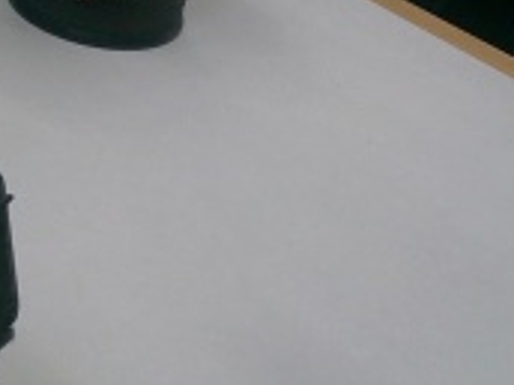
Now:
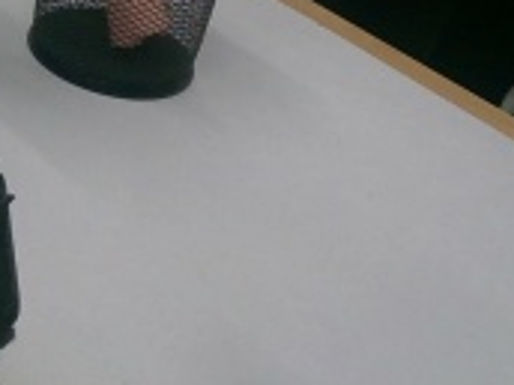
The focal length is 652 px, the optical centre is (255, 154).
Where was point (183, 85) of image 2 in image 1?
[173, 35]
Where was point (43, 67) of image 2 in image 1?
[22, 19]
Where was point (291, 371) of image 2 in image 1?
[287, 325]
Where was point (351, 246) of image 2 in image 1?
[351, 195]
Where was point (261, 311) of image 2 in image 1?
[255, 265]
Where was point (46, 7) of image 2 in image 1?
out of view
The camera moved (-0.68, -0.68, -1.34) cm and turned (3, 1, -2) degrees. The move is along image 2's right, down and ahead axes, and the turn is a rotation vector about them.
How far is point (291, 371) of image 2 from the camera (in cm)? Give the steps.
Same point in image 1: (287, 325)
Lens distortion: small
Corrected for the turn = (287, 325) rotated by (-3, -1, 2) degrees = (269, 363)
Parallax in x = 269 − 291 = -22 px
Pixels from centre = 269 − 255 = 14 px
Depth = (focal length × move right − pixels from centre × move ahead) / parallax = (652 × (-0.68) − 14 × (-1.34)) / (-22) = (-443.36 − (-18.76)) / (-22) = -424.6 / (-22) = 19.3 cm
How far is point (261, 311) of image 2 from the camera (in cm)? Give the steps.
Same point in image 1: (255, 265)
Lens distortion: small
Corrected for the turn = (255, 265) rotated by (-3, -1, 2) degrees = (239, 300)
Parallax in x = 239 − 261 = -22 px
Pixels from centre = 239 − 255 = -16 px
Depth = (focal length × move right − pixels from centre × move ahead) / parallax = (652 × (-0.68) − (-16) × (-1.34)) / (-22) = (-443.36 − 21.44) / (-22) = -464.8 / (-22) = 21.1 cm
